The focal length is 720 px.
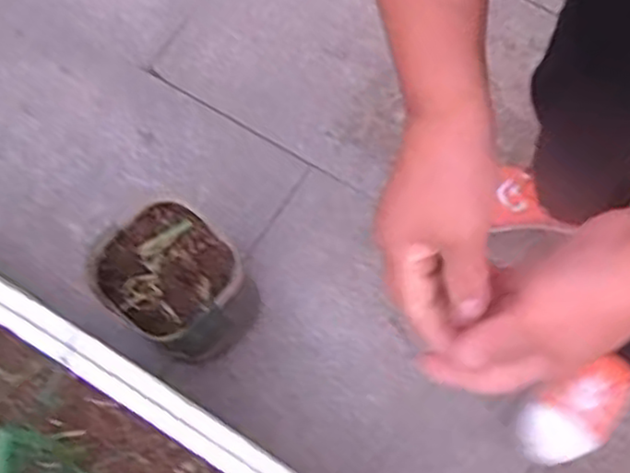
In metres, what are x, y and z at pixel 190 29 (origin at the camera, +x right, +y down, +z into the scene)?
(-0.198, -0.328, 1.179)

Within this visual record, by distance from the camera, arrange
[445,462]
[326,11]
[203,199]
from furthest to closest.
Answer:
1. [326,11]
2. [203,199]
3. [445,462]

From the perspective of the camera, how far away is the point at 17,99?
1170mm

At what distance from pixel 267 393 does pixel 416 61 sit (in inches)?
25.22

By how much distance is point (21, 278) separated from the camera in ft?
3.48

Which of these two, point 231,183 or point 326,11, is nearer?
point 231,183

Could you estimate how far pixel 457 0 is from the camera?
14.19 inches

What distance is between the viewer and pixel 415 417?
36.10 inches

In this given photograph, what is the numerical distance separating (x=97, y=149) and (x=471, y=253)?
0.84 meters

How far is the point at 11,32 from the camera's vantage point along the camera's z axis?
120.8cm

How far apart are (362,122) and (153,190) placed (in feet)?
1.06

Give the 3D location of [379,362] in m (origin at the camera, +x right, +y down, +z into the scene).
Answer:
(0.087, 0.169, 0.944)

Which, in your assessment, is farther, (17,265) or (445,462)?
(17,265)

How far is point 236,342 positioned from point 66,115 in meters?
0.47

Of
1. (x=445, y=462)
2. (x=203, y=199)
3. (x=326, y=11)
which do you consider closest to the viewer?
(x=445, y=462)

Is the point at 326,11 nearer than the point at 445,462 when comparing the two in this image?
No

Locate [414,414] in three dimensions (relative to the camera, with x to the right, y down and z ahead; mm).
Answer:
(131, 233, 918)

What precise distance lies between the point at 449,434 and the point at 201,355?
13.37 inches

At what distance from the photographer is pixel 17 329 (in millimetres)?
703

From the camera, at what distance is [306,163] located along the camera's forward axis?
3.478 ft

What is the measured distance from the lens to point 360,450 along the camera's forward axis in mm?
903

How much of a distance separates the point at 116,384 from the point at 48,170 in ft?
1.78

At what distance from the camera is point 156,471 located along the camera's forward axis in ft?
2.15
